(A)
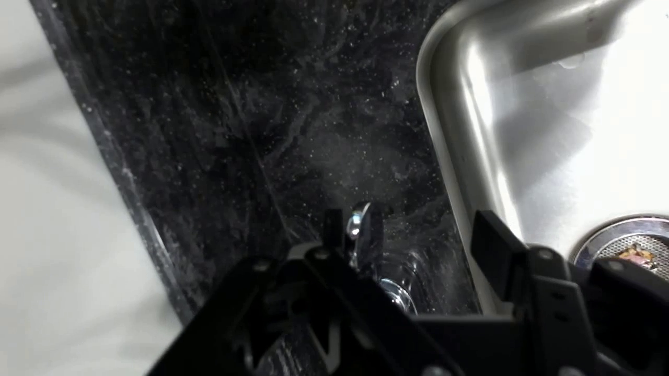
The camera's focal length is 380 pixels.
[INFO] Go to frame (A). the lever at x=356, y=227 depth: 14.4 centimeters
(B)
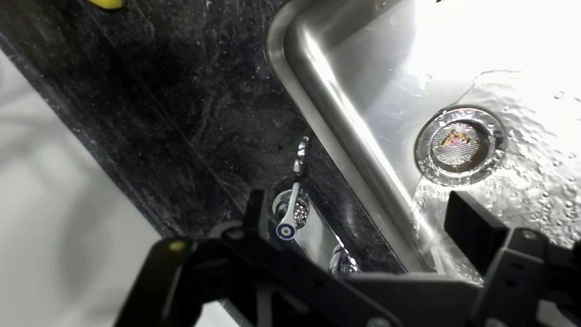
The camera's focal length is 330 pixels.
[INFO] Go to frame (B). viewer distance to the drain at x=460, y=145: 46.9 centimeters
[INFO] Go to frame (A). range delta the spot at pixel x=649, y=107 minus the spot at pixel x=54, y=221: 15.6 centimeters
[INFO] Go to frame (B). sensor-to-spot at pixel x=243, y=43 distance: 30.8 centimeters
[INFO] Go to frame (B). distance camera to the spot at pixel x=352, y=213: 35.6 centimeters
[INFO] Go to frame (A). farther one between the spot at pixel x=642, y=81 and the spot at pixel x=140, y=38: the spot at pixel x=642, y=81
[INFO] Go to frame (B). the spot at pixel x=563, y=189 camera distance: 45.0 centimeters
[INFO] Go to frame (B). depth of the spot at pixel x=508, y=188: 46.8 centimeters
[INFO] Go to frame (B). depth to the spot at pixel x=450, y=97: 44.1 centimeters
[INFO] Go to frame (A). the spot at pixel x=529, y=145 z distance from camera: 33.3 centimeters
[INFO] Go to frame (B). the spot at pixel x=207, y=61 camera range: 31.9 centimeters
